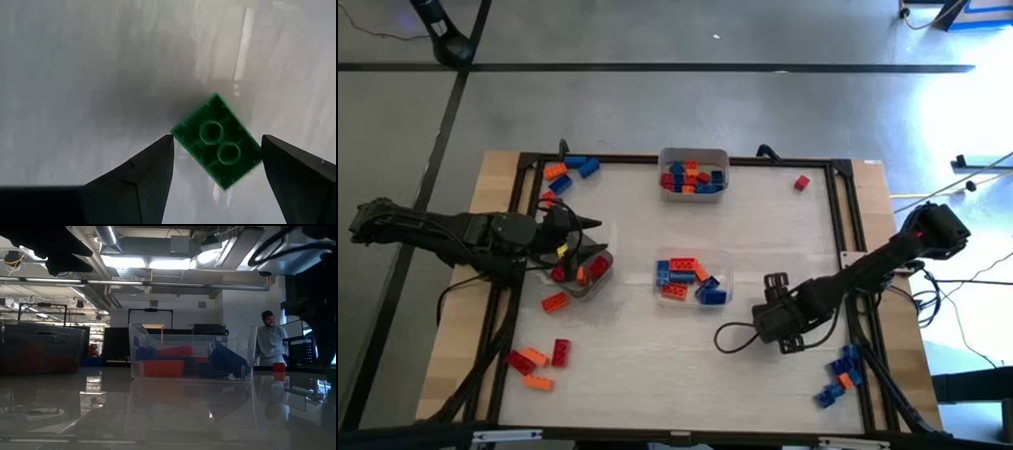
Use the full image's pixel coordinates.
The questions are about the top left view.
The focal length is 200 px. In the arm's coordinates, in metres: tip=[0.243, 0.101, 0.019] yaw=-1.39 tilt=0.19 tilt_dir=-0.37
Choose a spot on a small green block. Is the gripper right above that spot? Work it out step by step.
Small green block: pixel (216, 143)
Where the gripper would land: (215, 145)
Offset right in the image ~ 0.000 m
Offset up in the image ~ 0.003 m
Image right, in the arm's axes = (cos(yaw), sin(yaw)) = (cos(-1.39), sin(-1.39)) = (0.180, -0.984)
Image up, in the arm's axes = (-sin(yaw), cos(yaw)) = (0.984, 0.180)
Move = offset right * image right + offset up * image up = 0.000 * (0.180, -0.984) + 0.003 * (0.984, 0.180) = (0.003, 0.001) m
Goal = tip + move = (0.243, 0.101) + (0.003, 0.001) = (0.246, 0.102) m
Distance to move = sqrt(0.003**2 + 0.001**2) = 0.003 m
Lined up (within 0.02 m)? 0.003 < 0.02, so yes
